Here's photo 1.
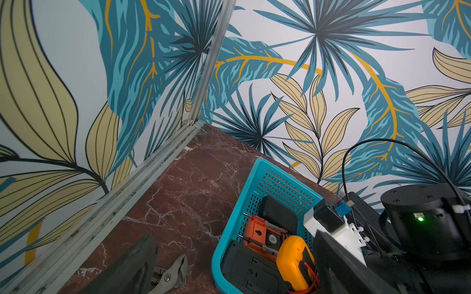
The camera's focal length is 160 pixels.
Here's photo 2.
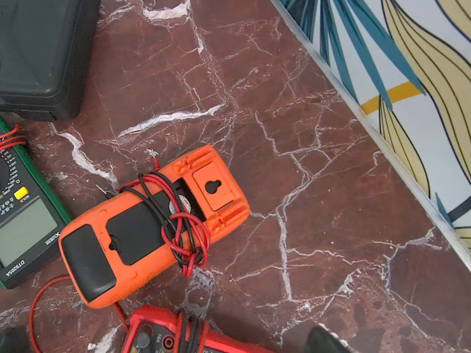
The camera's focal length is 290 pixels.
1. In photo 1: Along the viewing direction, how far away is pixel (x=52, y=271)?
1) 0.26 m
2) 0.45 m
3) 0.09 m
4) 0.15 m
1)
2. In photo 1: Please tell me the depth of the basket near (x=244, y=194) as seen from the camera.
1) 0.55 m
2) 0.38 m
2)
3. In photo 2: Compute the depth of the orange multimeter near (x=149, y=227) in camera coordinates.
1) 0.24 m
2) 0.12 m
1)
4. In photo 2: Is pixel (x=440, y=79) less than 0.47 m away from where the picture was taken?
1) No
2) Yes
2)
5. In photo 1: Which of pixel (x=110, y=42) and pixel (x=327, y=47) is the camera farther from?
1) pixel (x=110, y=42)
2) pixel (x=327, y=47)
2)
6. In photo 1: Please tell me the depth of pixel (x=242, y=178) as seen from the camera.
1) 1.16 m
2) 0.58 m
2)
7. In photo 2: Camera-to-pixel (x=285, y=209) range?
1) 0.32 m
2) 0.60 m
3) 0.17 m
1)
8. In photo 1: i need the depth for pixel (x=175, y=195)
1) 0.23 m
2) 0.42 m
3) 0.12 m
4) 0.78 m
2)
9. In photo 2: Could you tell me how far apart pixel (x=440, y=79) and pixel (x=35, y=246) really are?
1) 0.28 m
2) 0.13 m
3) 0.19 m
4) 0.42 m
4)
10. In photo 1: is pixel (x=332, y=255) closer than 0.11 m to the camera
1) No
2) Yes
2)
